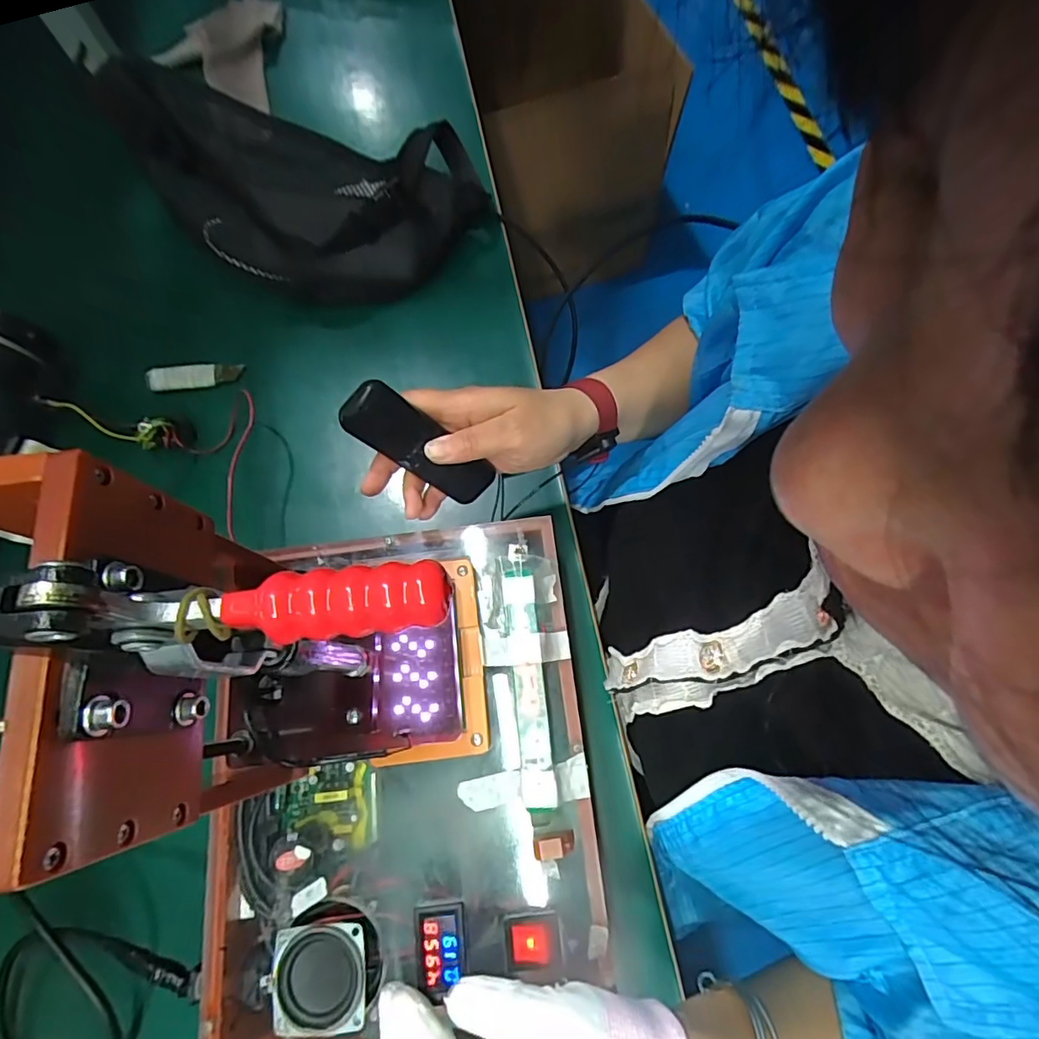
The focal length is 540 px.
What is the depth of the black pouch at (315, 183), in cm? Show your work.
Edges: (122, 137), (498, 216)
Actual size across the view ≈ 35.2 cm
Apparent size = √((498 − 122)² + (216 − 137)²) = 384 px
Depth = focal length × actual size / apparent size = 540 × 35.2 / 384 = 49.5 cm
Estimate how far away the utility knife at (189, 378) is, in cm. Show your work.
Edges: (145, 381), (243, 372)
Actual size across the view ≈ 9.6 cm
Apparent size = √((243 − 145)² + (381 − 372)²) = 98 px
Depth = focal length × actual size / apparent size = 540 × 9.6 / 98 = 52.9 cm
